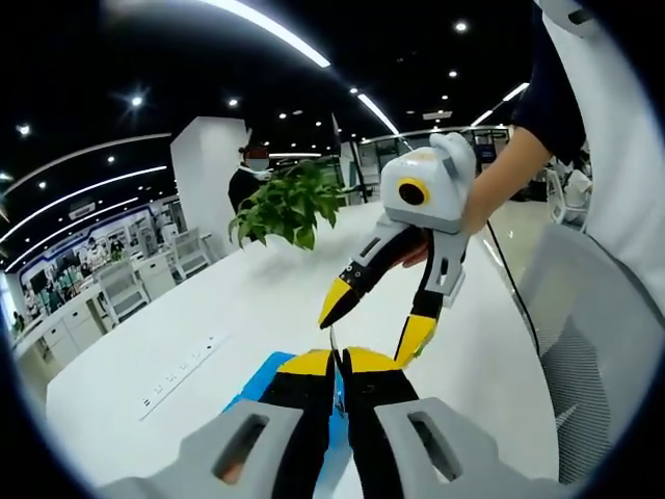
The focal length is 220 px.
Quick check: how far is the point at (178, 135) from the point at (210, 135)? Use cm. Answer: 84.2 centimeters
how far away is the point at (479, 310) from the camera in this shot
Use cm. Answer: 32.4 centimeters
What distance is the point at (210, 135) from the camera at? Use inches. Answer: 102.9 inches
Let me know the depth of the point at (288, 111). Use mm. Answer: 3605 millimeters
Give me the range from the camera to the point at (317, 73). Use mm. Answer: 2572 millimeters
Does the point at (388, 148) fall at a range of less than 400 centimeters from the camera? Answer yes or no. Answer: No
